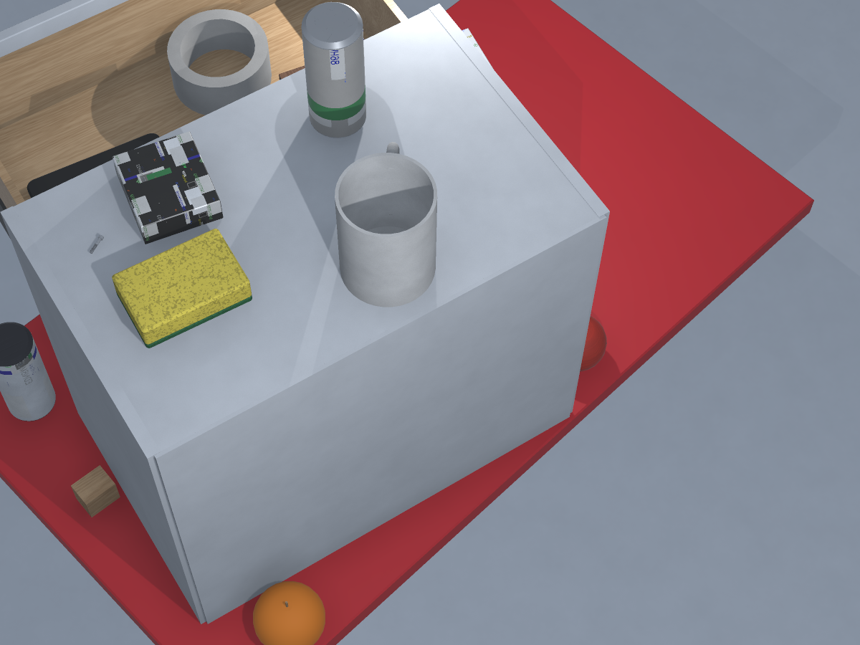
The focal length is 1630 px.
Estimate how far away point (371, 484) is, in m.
1.636
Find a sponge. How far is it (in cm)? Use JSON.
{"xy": [182, 287], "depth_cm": 138.5}
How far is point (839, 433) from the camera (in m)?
2.637
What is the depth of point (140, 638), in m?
2.452
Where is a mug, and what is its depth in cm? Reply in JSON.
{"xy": [386, 208], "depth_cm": 142.6}
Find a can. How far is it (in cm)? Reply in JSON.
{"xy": [24, 374], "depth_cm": 170.5}
